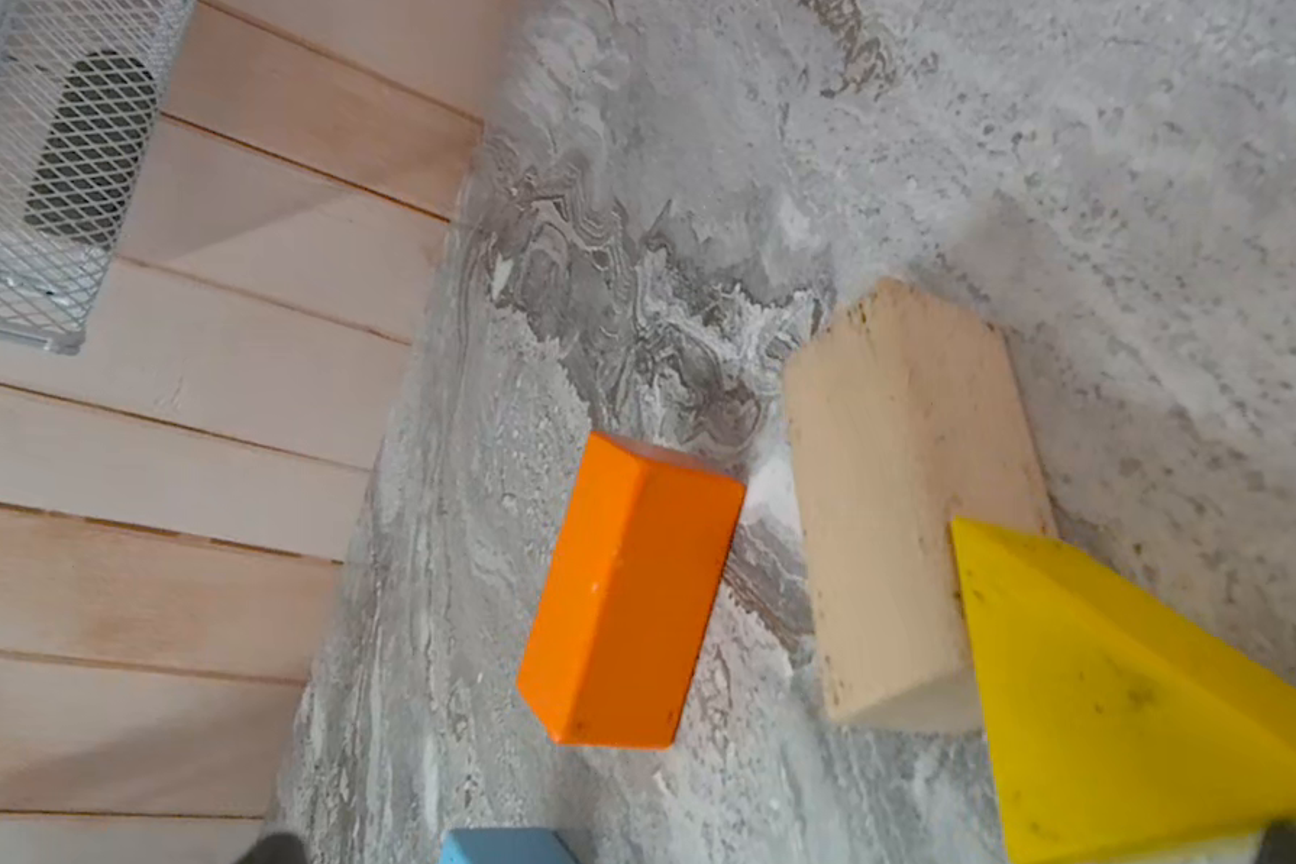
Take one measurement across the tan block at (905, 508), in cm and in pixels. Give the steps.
True size ≈ 3.8 cm
Edges: (802, 522), (1045, 490)
Apparent size = √((1045 - 802)² + (522 - 490)²) = 245 px
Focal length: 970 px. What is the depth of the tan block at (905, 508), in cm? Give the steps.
Distance = focal length · true size / apparent size = 970 · 3.8 / 245 = 15.0 cm
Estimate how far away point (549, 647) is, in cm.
21.7
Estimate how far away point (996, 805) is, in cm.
15.0
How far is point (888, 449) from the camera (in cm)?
14.5
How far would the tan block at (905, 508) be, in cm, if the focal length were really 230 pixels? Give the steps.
Distance = focal length · true size / apparent size = 230 · 3.8 / 245 = 3.6 cm
